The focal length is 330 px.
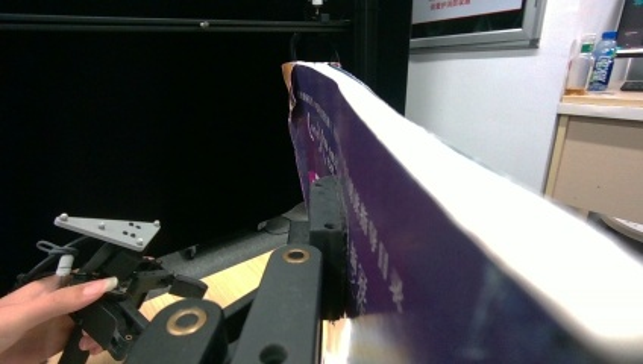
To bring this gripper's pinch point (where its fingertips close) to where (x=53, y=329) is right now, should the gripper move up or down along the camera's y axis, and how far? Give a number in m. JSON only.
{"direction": "down", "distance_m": 0.133}

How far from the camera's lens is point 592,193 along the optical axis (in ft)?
3.920

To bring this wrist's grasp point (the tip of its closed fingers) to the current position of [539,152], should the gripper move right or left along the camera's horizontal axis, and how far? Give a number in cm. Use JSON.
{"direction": "right", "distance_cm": 85.1}

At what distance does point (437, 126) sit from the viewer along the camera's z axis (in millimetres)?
1586

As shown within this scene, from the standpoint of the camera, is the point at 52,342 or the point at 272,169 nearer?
the point at 52,342

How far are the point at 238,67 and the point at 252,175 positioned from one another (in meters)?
0.486

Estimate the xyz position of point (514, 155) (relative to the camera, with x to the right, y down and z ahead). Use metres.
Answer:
(0.804, -0.108, 1.355)

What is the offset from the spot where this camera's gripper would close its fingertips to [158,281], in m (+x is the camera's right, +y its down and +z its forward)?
(-0.189, 0.105, 0.253)

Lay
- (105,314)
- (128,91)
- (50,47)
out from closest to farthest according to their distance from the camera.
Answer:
(105,314), (50,47), (128,91)

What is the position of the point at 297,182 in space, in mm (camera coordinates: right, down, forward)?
(-118, 6, 1742)

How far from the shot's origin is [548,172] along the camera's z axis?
1284mm

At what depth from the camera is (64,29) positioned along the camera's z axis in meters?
0.931

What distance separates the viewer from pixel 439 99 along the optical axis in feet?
5.055

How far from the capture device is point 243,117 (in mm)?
1428

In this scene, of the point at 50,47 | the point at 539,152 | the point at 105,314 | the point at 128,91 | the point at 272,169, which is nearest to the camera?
the point at 105,314

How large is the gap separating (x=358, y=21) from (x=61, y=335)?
1.446 meters

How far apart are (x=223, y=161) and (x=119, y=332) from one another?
1.209 metres

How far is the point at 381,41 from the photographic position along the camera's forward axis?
143.3cm

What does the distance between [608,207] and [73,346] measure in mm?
1526

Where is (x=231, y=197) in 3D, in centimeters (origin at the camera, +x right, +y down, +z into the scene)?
(-41.2, 7.5, 152.6)

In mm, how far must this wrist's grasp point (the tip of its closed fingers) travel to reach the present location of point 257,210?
1571

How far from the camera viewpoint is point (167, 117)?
48.61 inches

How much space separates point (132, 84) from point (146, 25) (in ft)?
0.677

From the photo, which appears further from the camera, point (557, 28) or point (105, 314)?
point (557, 28)

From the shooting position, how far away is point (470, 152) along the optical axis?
4.902 feet

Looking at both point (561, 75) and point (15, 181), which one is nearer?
point (15, 181)

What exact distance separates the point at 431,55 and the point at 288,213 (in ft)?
3.499
